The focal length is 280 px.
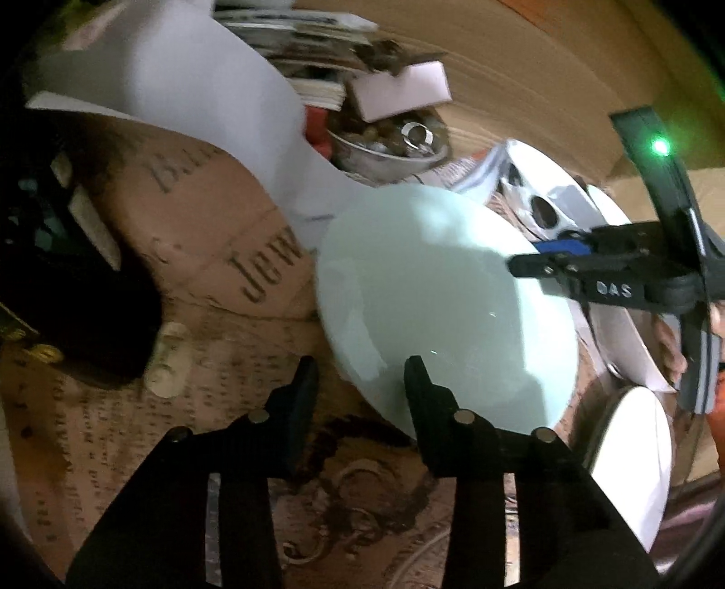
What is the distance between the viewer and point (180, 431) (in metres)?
0.060

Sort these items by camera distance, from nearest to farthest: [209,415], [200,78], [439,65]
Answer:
[200,78] → [209,415] → [439,65]

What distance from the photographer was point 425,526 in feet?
0.298

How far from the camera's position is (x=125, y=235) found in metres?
0.085

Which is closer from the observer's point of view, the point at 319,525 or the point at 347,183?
the point at 319,525

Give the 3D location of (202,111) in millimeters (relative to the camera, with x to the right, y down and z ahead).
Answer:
(-61, -70, 78)

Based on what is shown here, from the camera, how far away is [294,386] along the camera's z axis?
9.1 centimetres

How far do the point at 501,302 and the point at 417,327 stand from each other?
0.070 m

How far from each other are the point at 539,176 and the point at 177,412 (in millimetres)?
389

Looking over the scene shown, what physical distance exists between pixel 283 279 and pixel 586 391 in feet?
0.725

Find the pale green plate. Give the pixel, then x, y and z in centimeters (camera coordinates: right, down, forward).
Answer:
(446, 308), at (5.0, 0.9, 15.7)

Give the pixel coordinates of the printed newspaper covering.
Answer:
(217,344)

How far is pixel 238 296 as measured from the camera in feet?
0.377

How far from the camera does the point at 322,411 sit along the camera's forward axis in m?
0.114

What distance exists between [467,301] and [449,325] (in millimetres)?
25

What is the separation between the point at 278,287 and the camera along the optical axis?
123 millimetres

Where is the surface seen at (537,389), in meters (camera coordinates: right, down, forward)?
(0.106, 0.059, 0.135)

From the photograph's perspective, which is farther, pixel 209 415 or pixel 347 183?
pixel 347 183

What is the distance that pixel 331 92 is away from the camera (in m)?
0.125
